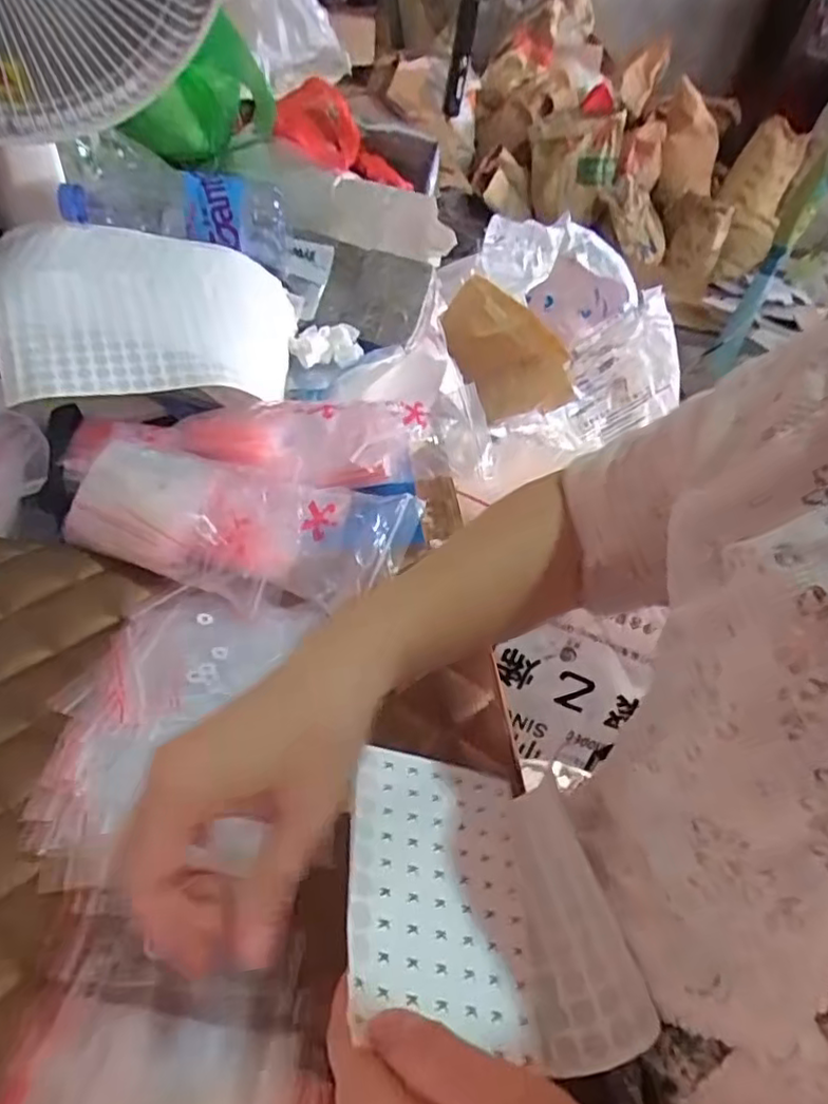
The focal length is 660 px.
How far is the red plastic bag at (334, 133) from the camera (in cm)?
75.4
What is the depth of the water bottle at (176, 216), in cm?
60.5
